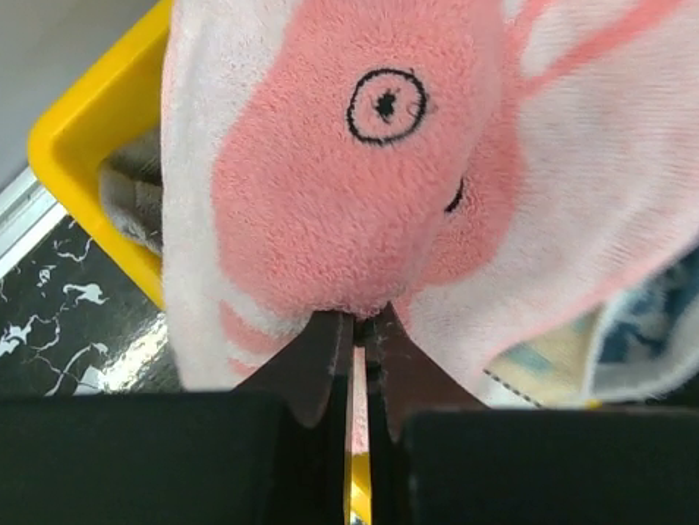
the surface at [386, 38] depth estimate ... 0.127 m.
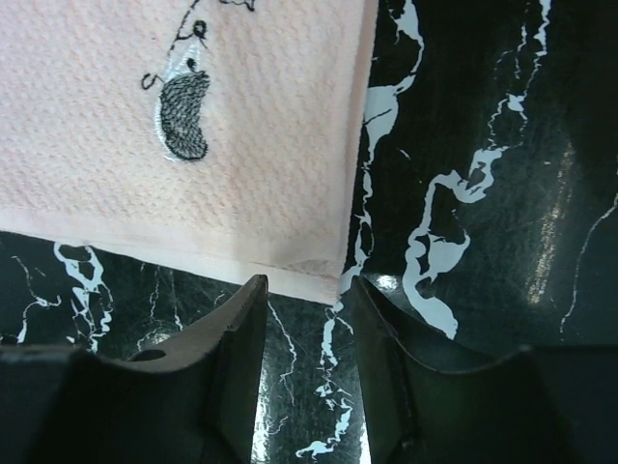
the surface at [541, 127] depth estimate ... 0.128 m.
